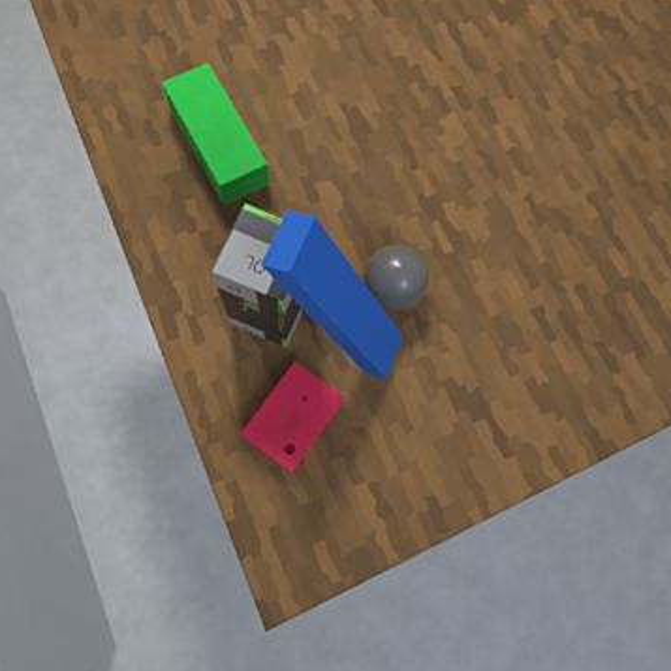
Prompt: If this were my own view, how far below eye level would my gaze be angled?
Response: 76°

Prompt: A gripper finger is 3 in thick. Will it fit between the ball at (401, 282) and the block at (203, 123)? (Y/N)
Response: Y

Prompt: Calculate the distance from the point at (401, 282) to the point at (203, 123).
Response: 11 in

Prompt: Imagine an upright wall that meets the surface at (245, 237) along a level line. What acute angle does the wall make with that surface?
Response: 90°

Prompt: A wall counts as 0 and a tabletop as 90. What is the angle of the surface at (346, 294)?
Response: 26°

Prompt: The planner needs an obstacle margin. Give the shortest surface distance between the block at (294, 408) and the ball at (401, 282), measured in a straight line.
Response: 4 in

